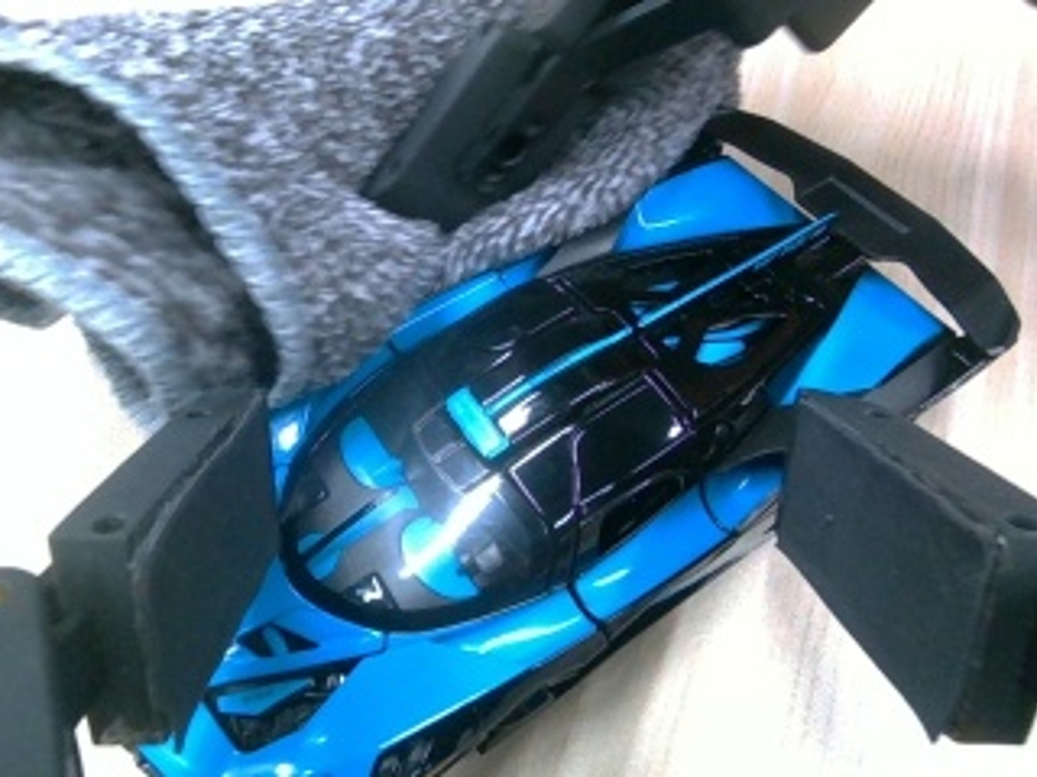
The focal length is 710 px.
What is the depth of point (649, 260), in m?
0.119
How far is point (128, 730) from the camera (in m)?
0.065
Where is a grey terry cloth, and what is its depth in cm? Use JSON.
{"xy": [124, 153], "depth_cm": 9.5}
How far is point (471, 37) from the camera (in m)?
0.115
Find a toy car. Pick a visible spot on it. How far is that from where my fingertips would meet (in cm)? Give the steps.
Where the fingertips would meet: at (520, 435), depth ≈ 11.4 cm
Toy car: at (513, 503), depth ≈ 9.7 cm
Ahead = object depth - fingertip depth = 9.7 - 11.4 = -1.7 cm
Right of the fingertips ≈ -0.2 cm
Down from the fingertips ≈ 0.8 cm
Distance = sqrt(ahead^2 + right^2 + down^2) = sqrt((-1.7)^2 + (-0.2)^2 + 0.8^2) = 1.9 cm
